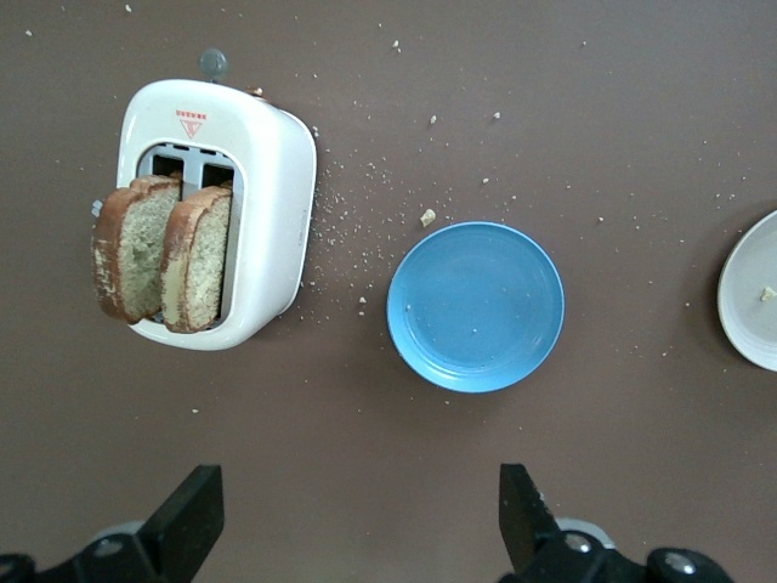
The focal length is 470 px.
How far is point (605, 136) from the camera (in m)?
0.502
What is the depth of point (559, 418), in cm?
57.7
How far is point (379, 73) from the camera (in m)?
0.498
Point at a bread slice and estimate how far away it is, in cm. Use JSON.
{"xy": [128, 236], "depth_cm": 32.5}
